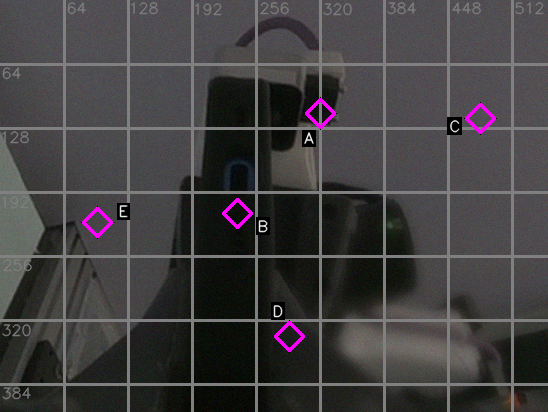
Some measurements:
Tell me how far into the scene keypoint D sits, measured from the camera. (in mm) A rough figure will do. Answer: 101
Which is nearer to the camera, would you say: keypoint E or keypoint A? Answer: keypoint A
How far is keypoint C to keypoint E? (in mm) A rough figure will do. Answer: 482
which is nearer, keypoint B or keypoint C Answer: keypoint B
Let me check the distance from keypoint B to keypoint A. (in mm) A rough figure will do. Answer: 210
